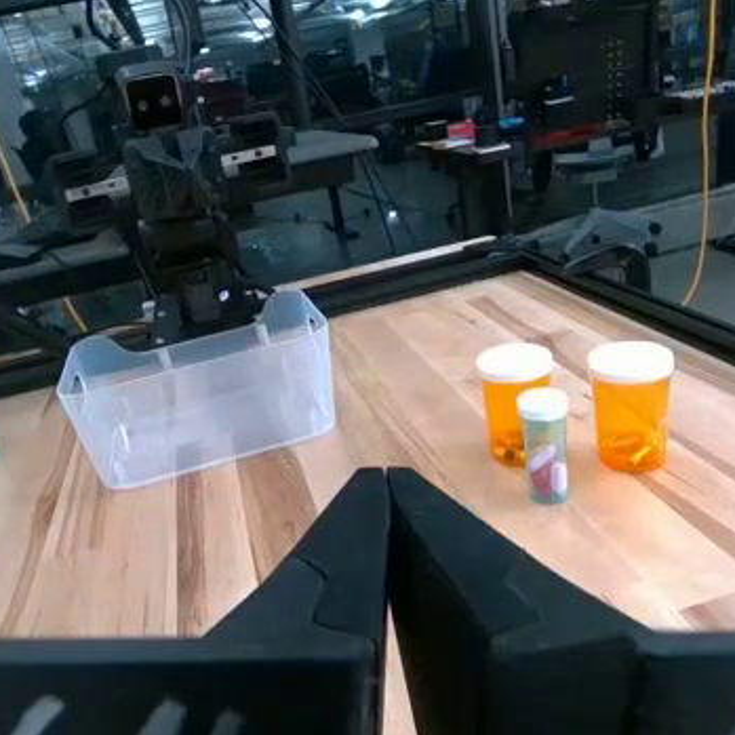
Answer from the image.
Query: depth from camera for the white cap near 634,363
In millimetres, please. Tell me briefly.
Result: Maybe 379 millimeters.
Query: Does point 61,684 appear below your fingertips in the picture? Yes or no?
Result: Yes.
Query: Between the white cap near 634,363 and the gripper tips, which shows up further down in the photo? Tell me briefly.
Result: In the photo, the gripper tips appear further down.
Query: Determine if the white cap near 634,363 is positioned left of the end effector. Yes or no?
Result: no
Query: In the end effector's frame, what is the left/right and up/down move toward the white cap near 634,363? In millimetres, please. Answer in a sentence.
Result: Move 159 millimeters to the right and 70 millimeters down.
